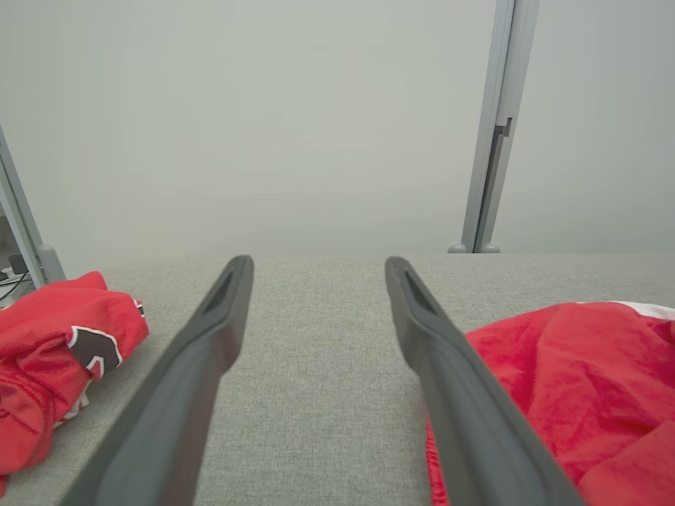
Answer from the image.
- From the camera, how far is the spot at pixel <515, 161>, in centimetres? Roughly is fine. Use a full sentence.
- Along the camera's viewing axis, the spot at pixel <515, 161> is 67 cm out.
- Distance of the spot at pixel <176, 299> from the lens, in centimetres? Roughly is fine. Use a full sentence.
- The depth of the spot at pixel <176, 299> is 37 cm.
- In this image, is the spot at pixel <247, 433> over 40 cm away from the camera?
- no
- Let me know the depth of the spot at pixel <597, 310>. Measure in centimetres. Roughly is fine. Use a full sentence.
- In camera coordinates, the spot at pixel <597, 310> has a depth of 28 cm.
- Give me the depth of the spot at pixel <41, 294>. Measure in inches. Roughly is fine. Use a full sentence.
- Seen from the camera, the spot at pixel <41, 294> lies at a depth of 10 in.
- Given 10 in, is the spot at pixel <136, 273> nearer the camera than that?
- no
